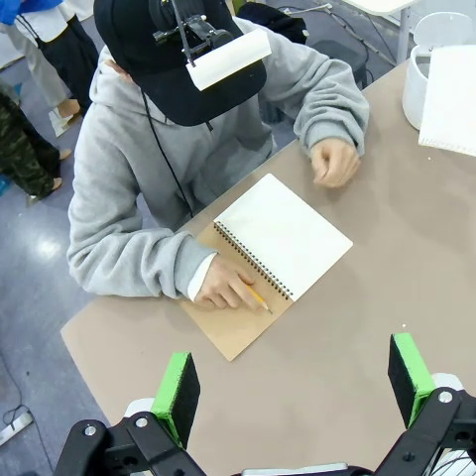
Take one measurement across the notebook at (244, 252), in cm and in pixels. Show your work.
Actual size ≈ 20.4 cm
Opposite edges: (214, 220), (292, 304)
Size in pixels = √((292 - 214)² + (304 - 220)²) = 115 px
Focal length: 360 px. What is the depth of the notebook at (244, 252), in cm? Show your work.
Depth = focal length × actual size / size in pixels = 360 × 20.4 / 115 = 63.9 cm
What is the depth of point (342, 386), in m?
0.506
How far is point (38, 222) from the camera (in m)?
1.804
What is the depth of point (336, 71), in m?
0.664
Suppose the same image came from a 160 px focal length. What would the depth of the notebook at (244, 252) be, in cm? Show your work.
Depth = focal length × actual size / size in pixels = 160 × 20.4 / 115 = 28.4 cm
